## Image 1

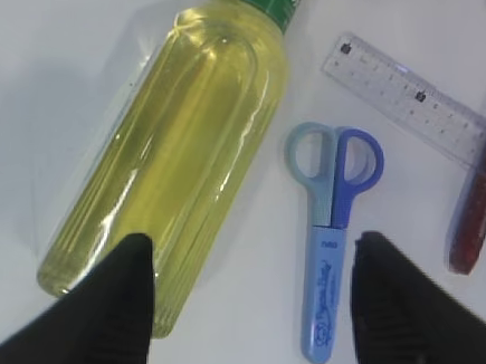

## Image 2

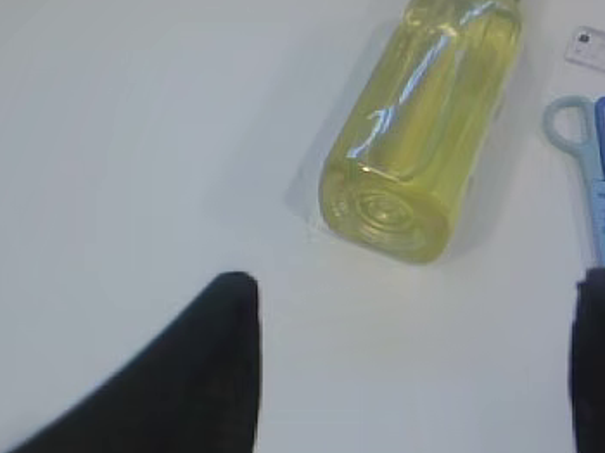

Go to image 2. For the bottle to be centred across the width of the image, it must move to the left.
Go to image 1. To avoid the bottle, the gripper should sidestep right.
